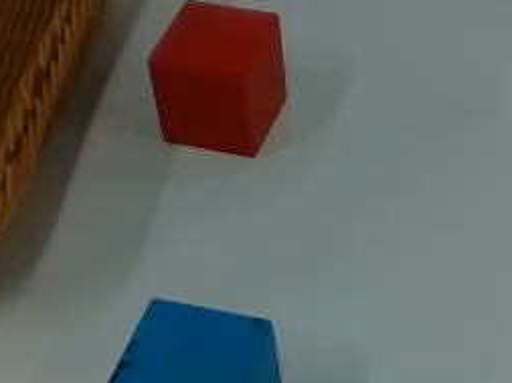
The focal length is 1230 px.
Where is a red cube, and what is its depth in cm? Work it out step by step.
Location: (217, 57)
Opposite edges: (207, 147), (228, 7)
Span in pixels = √((228 − 207)² + (147 − 7)²) = 142 px
Actual span ≈ 6.5 cm
Depth = focal length × actual span ÷ span in pixels = 1230 × 6.5 ÷ 142 = 56.3 cm
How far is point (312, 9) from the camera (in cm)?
65.4
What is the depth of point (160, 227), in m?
0.56
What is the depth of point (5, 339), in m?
0.52
